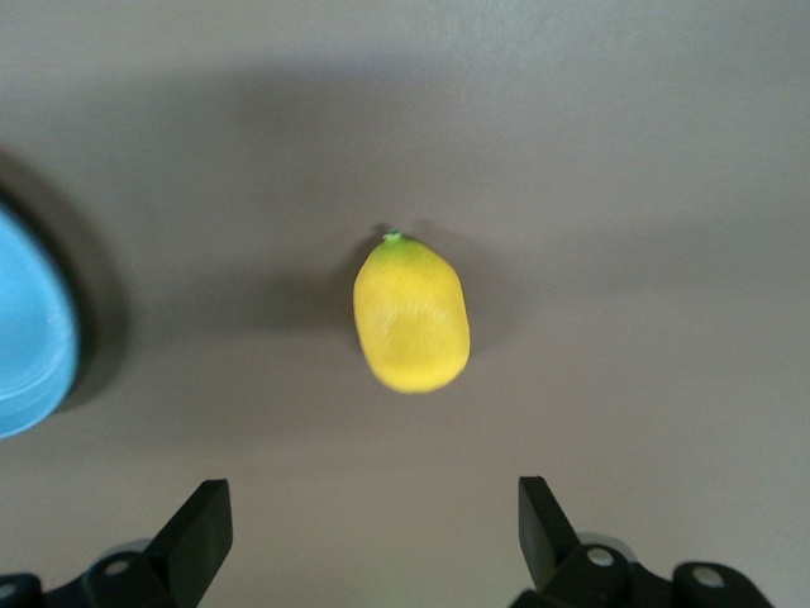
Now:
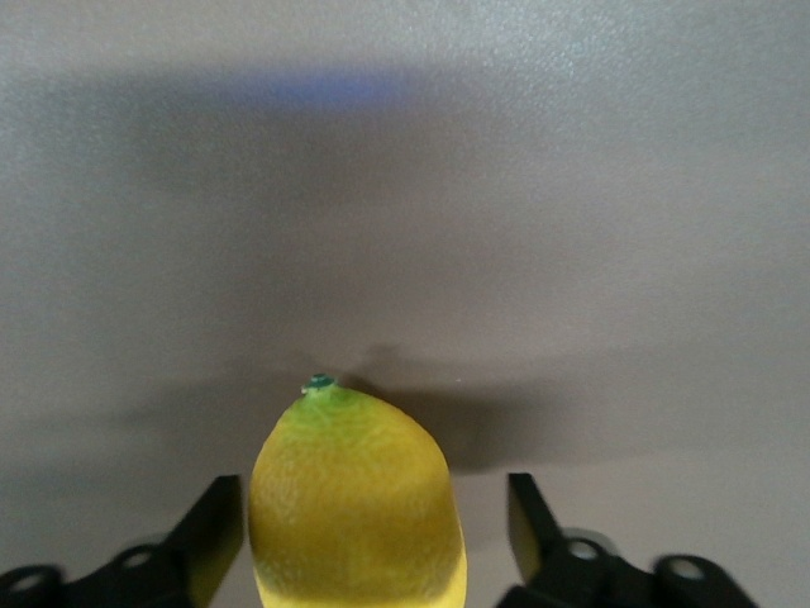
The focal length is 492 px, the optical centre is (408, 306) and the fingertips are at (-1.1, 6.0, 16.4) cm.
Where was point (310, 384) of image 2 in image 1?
[387, 233]
